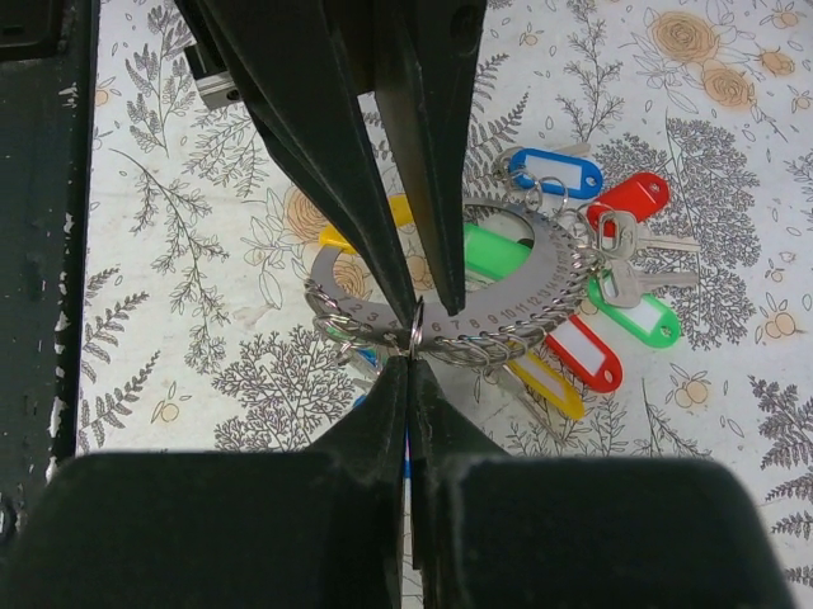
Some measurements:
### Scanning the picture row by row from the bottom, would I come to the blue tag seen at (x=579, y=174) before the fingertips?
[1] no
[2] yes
[1] no

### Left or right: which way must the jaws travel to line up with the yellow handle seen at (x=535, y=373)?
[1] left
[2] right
[2] right

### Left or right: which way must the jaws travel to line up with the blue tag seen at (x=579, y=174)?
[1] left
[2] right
[2] right

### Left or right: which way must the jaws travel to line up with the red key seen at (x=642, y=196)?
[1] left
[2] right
[2] right

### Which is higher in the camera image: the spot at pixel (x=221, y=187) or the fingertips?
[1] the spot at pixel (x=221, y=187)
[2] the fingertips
[1] the spot at pixel (x=221, y=187)

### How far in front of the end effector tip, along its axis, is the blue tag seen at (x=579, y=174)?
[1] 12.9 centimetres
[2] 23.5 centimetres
[1] 12.9 centimetres

